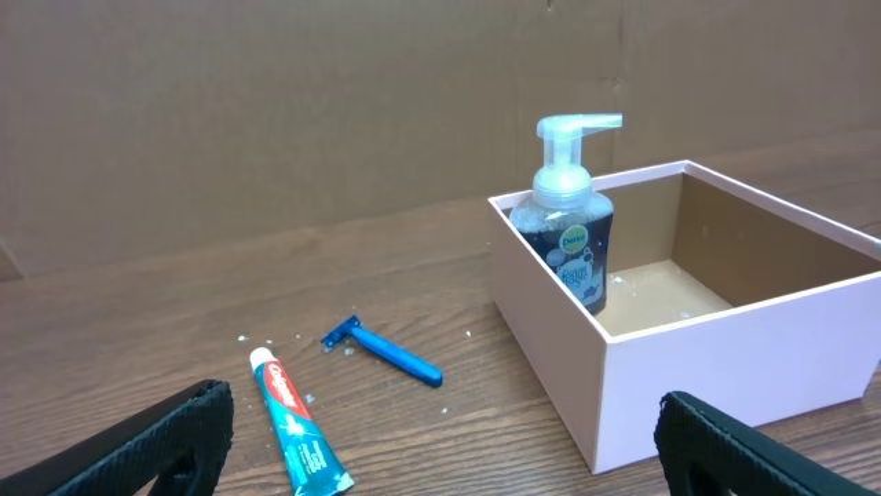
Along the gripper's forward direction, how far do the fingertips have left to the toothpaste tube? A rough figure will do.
108mm.
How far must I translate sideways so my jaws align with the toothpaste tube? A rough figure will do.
Left: 73mm.
